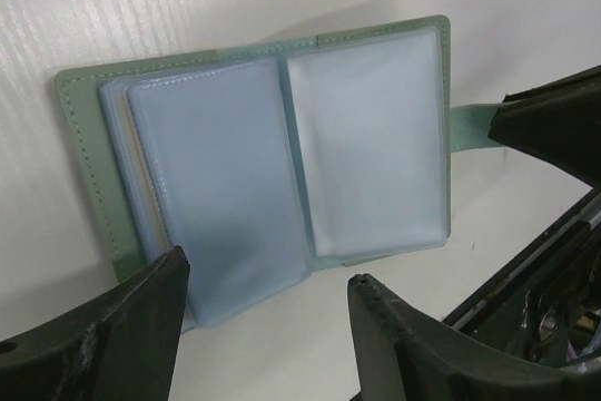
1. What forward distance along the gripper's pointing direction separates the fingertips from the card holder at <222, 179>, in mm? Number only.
37
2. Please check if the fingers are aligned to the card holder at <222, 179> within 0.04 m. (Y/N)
Y
